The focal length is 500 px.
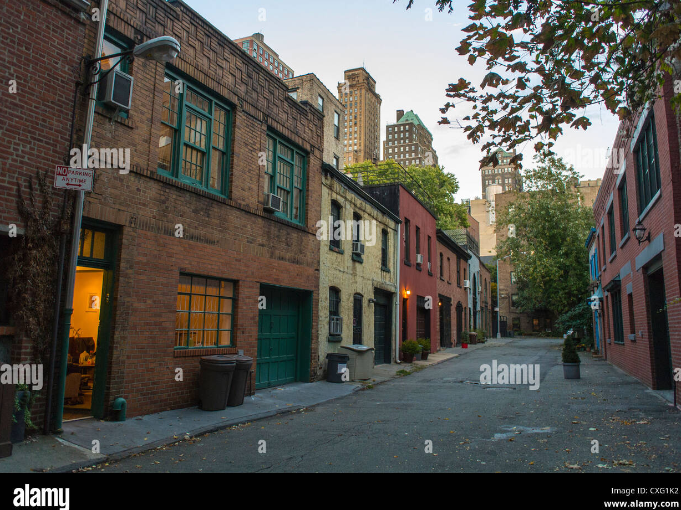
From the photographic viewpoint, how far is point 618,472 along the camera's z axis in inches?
223

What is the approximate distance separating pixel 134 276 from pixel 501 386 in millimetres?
10522

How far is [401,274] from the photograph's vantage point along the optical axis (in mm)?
22436

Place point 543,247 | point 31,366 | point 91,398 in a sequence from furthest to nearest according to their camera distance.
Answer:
point 543,247, point 91,398, point 31,366

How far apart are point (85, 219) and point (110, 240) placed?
696 millimetres

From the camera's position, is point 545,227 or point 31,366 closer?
point 31,366

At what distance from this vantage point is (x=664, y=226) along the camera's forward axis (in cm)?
1016

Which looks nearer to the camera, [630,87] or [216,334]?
[630,87]

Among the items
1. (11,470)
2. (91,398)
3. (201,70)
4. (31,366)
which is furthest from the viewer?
(201,70)

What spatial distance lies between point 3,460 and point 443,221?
4633 centimetres

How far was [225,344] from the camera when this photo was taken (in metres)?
11.0

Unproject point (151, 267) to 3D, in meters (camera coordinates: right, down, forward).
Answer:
(-3.34, 0.23, 8.94)

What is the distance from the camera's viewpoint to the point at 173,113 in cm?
995

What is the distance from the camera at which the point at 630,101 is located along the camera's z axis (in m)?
6.65

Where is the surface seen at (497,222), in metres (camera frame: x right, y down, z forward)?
(13.71, -2.81, 43.83)

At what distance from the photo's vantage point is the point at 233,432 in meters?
8.22

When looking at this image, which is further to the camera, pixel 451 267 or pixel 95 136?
pixel 451 267

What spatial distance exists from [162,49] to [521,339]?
46.6 m

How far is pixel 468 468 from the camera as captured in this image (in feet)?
19.4

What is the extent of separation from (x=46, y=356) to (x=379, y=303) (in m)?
14.2

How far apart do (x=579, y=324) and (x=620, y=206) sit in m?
17.8

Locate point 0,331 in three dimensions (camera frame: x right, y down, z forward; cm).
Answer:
(-447, 101, 664)

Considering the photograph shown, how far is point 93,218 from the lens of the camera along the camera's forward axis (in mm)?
7870
